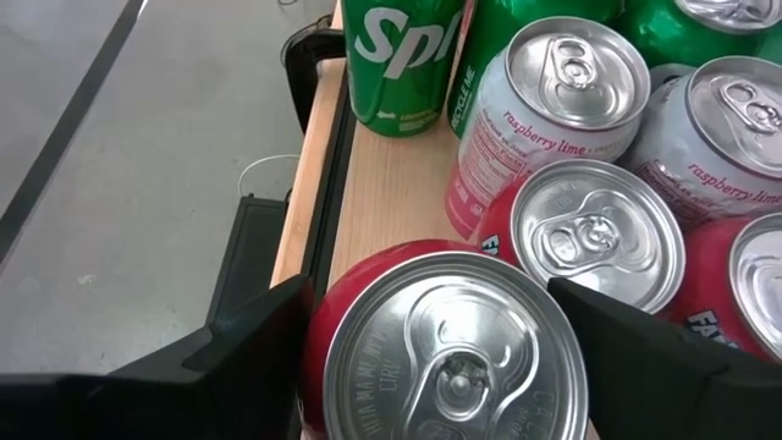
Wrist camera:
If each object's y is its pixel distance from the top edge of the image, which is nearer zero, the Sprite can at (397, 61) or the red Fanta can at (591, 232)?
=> the Sprite can
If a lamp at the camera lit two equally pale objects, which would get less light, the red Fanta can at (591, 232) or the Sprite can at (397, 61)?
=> the Sprite can
